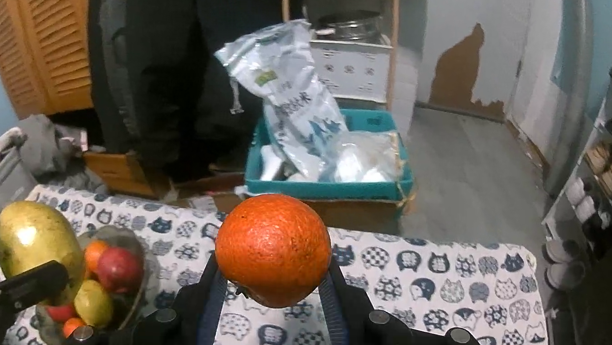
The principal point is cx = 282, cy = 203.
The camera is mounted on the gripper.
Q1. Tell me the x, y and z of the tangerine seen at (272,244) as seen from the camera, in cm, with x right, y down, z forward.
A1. (0.0, 1.7, 9.0)

